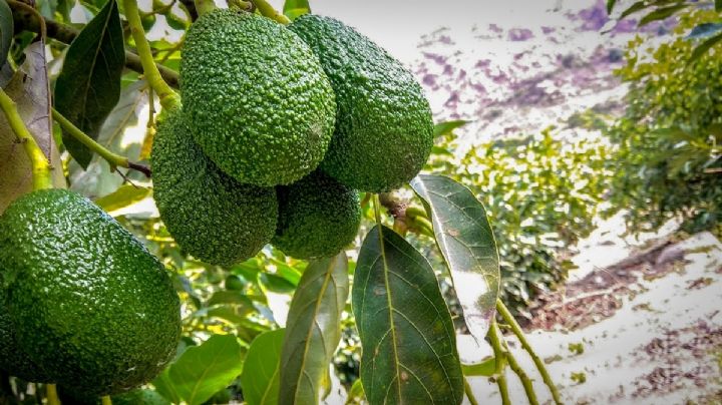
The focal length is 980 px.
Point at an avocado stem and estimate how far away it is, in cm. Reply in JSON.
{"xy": [97, 146], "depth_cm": 57.6}
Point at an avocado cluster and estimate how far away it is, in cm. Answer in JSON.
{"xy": [284, 135], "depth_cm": 49.2}
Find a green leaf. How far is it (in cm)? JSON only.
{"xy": [463, 247], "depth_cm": 56.3}
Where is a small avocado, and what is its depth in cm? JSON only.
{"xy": [369, 108], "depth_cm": 52.4}
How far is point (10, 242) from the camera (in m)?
0.491
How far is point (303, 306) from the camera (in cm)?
65.7
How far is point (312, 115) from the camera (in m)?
0.498
